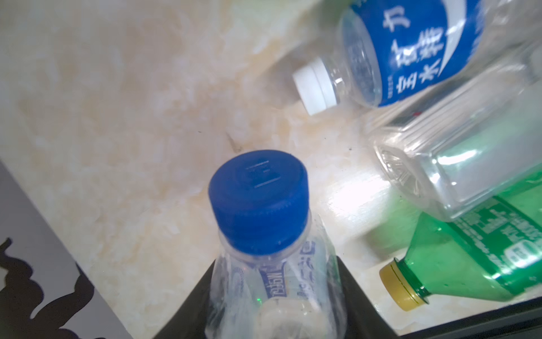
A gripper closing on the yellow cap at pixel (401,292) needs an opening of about 1.6 cm.
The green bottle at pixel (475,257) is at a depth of 11.5 cm.
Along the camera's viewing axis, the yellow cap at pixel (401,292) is 14.2 cm out.
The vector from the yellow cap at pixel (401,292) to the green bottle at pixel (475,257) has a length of 5.3 cm.
